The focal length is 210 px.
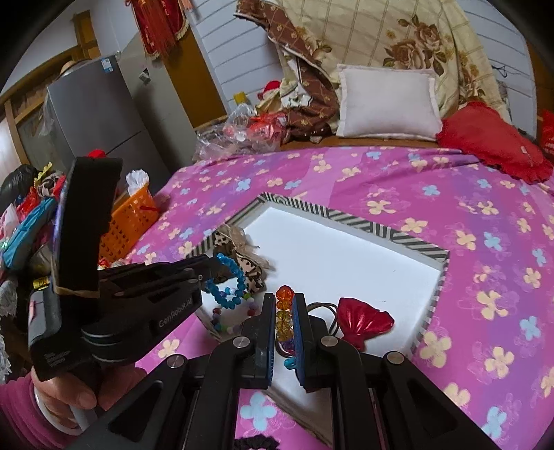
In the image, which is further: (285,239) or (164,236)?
(164,236)

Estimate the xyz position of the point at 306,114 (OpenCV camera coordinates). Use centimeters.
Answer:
(10.8, -51.2, 71.5)

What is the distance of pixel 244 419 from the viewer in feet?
0.537

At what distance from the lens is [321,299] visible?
9.53 inches

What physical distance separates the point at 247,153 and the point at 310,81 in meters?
0.404

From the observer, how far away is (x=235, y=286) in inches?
11.69

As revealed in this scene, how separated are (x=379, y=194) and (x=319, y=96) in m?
0.602

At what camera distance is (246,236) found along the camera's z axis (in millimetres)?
372

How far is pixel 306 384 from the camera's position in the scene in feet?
0.214

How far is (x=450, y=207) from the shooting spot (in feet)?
0.889

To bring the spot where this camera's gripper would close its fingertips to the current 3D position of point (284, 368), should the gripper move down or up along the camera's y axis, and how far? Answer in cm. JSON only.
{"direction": "down", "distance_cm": 9.1}

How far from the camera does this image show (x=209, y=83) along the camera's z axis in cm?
95.2

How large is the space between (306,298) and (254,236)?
0.520ft

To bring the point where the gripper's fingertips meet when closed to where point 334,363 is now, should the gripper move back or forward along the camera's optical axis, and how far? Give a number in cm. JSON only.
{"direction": "back", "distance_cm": 6.1}

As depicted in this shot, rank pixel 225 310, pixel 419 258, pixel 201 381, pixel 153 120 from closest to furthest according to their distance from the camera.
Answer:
pixel 201 381 < pixel 419 258 < pixel 225 310 < pixel 153 120

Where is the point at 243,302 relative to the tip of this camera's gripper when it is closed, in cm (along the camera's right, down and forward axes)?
(-4.7, 3.7, 14.2)

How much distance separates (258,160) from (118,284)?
621 millimetres

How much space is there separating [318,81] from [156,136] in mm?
1473

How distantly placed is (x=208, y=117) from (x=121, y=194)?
941 mm

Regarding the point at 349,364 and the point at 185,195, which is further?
the point at 185,195

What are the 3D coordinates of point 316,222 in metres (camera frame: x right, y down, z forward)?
(0.061, -0.037, 0.337)

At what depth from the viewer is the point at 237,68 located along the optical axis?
2.791ft

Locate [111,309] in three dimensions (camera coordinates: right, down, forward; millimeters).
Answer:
(-87, 33, 82)

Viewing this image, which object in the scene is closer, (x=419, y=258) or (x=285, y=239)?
(x=419, y=258)

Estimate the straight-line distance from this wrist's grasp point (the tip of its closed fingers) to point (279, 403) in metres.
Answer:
0.104

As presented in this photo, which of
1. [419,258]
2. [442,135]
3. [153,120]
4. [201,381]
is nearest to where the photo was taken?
[201,381]

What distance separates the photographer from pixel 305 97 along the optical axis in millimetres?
718
